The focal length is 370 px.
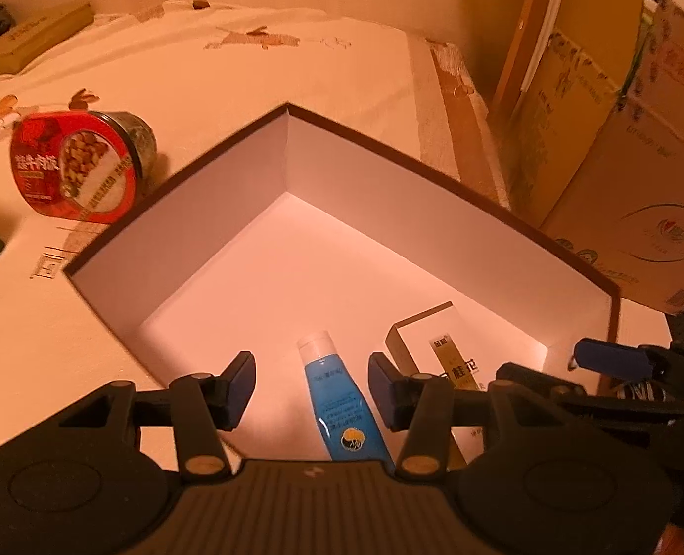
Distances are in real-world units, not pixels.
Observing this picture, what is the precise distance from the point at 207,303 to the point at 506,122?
562 millimetres

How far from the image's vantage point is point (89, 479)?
0.153 ft

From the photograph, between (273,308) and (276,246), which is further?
(276,246)

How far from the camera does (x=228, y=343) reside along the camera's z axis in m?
0.309

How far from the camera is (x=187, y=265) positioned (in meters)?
0.320

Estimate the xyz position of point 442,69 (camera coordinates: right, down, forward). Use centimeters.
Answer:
(21.7, -42.9, 66.2)

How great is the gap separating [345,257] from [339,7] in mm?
779

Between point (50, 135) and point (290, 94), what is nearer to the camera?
point (50, 135)

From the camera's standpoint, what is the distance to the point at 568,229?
41.1 centimetres

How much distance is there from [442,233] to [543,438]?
0.276m

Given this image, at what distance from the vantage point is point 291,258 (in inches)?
14.38

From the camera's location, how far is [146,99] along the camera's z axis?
507 mm

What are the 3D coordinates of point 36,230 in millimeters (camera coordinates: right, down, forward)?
(-376, -58, 338)

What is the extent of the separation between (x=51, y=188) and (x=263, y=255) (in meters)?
0.277

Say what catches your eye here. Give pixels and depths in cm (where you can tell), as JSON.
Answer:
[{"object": "open white-lined storage box", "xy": [423, 213], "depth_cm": 32.3}, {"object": "red can", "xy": [76, 164], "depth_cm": 30.9}, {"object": "blue tube", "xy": [342, 401], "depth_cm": 27.3}, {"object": "long flat yellow box", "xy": [28, 45]}]

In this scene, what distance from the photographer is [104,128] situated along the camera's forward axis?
0.942 feet

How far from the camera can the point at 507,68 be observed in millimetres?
504

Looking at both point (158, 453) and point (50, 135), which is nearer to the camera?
point (158, 453)
